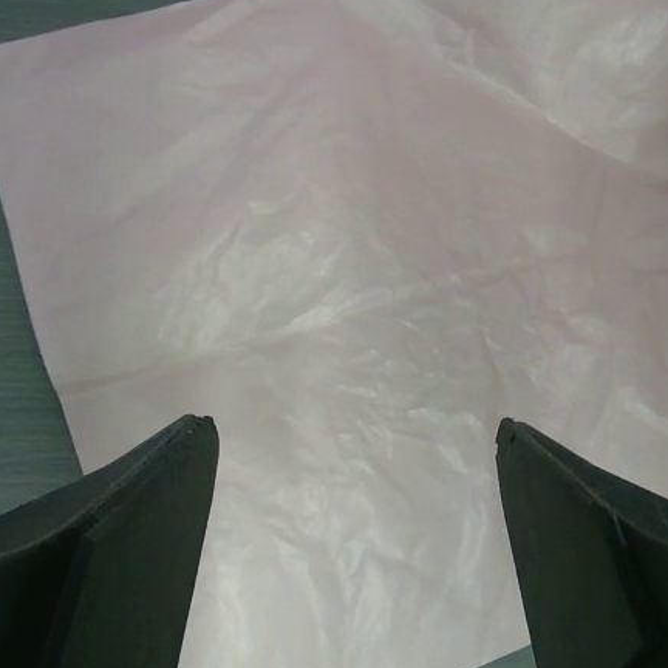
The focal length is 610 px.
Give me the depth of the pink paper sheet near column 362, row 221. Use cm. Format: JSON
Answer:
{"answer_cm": 45.3}
